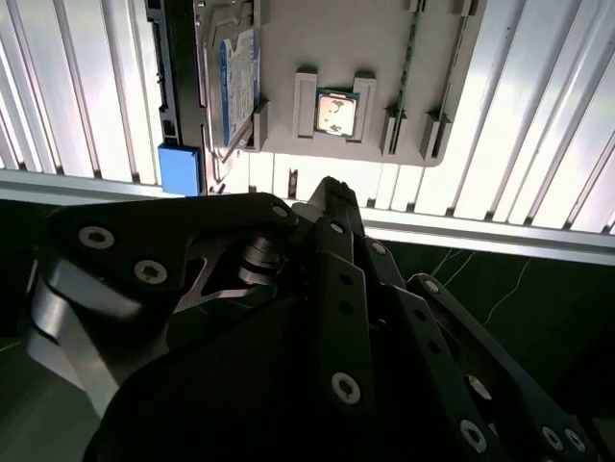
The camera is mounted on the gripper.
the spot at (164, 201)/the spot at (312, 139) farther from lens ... the spot at (312, 139)
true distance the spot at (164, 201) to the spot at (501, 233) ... 381 millimetres
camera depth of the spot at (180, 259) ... 79 millimetres
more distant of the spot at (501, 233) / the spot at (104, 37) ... the spot at (501, 233)
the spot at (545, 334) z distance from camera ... 1609 millimetres
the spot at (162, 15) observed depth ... 164 millimetres
